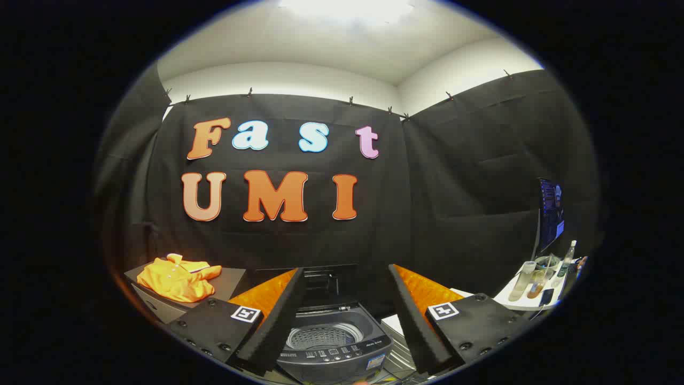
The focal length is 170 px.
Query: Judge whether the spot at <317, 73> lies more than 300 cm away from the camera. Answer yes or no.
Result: no
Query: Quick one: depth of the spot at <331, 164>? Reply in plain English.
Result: Relative to the camera, the spot at <331, 164> sits at a depth of 120.7 cm.
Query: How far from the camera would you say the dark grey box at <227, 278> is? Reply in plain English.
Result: From the lens, the dark grey box at <227, 278> is about 41.6 cm away.
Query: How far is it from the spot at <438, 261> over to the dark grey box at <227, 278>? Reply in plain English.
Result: distance from the spot at <438, 261> to the dark grey box at <227, 278> is roughly 138.1 cm
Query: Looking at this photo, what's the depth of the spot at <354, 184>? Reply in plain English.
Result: The camera's distance to the spot at <354, 184> comes out to 125.2 cm.
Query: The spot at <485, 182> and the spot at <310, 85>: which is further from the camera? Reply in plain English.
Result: Measured from the camera, the farther of the spot at <485, 182> and the spot at <310, 85> is the spot at <310, 85>.
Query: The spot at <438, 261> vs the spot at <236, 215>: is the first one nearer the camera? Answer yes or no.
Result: no
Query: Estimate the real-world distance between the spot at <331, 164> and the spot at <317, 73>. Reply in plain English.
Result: The 3D distance between the spot at <331, 164> and the spot at <317, 73> comes to 156.4 cm.
